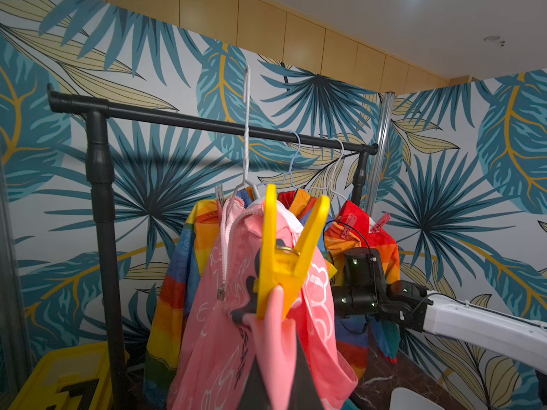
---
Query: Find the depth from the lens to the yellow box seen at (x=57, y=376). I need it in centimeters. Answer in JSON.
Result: {"answer_cm": 50.0}
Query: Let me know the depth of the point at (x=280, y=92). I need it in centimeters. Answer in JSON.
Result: {"answer_cm": 79.0}
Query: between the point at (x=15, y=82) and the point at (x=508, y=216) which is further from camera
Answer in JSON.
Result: {"answer": "point at (x=508, y=216)"}
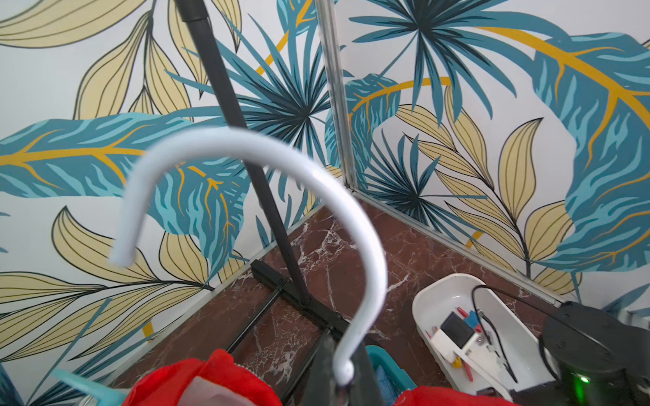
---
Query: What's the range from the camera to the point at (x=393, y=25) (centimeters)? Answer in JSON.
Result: {"answer_cm": 53.2}
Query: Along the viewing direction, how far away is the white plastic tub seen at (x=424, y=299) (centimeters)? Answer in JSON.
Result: {"answer_cm": 53.3}
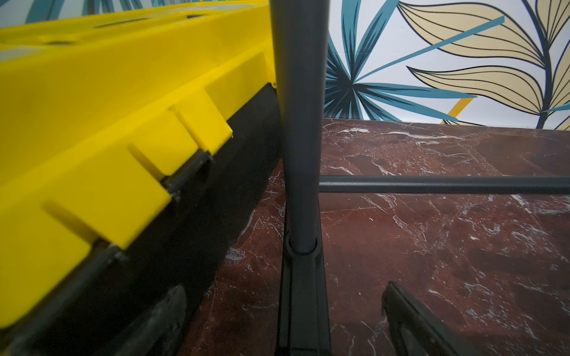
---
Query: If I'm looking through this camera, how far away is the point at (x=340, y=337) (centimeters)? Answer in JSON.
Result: {"answer_cm": 15.5}
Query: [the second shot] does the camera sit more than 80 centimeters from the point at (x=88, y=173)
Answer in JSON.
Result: {"answer": false}
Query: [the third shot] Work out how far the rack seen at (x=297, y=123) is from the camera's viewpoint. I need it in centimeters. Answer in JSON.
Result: {"answer_cm": 9.0}
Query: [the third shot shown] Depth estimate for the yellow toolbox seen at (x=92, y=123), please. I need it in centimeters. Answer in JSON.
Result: {"answer_cm": 6.7}
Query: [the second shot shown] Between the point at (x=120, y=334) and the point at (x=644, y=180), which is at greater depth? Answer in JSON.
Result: {"answer": "point at (x=120, y=334)"}
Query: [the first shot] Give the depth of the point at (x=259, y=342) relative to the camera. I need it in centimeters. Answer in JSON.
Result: {"answer_cm": 7.4}
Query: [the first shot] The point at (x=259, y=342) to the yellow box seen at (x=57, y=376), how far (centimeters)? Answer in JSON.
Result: {"answer_cm": 69.2}
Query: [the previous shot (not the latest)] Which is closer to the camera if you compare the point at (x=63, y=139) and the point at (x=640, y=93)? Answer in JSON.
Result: {"answer": "point at (x=640, y=93)"}
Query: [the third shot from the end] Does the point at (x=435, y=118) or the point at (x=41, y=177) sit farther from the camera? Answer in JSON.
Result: {"answer": "point at (x=435, y=118)"}
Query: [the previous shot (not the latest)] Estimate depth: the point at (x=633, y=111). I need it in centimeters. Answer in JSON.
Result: {"answer_cm": 33.3}
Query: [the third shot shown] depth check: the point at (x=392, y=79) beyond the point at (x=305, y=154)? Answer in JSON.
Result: {"answer": true}
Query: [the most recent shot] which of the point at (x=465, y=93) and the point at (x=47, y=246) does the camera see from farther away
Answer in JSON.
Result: {"answer": "point at (x=465, y=93)"}
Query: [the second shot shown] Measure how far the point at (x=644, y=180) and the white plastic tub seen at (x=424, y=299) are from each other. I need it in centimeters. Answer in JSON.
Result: {"answer_cm": 39.0}
